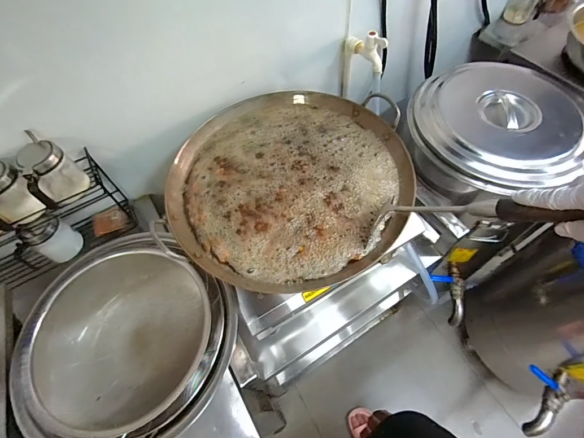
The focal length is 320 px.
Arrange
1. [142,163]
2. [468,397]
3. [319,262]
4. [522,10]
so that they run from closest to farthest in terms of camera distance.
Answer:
[319,262]
[142,163]
[522,10]
[468,397]

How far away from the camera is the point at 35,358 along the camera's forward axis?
557 mm

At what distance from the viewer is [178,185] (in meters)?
0.642

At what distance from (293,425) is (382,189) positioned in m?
1.022

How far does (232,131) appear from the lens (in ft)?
2.333

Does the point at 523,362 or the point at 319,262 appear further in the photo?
the point at 523,362

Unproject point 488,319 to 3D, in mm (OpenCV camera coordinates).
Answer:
(658, 334, 1093)

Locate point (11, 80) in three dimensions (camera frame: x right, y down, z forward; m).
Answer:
(-0.604, -0.300, 0.687)

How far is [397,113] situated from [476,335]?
3.063 feet

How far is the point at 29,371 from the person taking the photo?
0.529m

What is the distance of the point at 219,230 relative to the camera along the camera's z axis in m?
0.596

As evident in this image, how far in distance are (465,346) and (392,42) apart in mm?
1132

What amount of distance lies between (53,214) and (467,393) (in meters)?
1.408

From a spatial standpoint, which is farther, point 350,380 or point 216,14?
point 350,380

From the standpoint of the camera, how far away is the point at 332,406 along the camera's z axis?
48.69 inches

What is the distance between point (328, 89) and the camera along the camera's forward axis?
880mm

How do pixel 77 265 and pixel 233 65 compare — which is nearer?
pixel 77 265

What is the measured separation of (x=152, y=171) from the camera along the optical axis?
795 millimetres

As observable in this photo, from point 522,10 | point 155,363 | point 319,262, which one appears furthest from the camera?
point 522,10

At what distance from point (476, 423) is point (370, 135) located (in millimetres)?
1121

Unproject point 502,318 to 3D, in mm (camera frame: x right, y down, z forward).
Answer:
(687, 321, 1061)

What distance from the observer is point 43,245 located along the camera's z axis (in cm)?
66.8

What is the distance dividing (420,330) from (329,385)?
42.7 cm
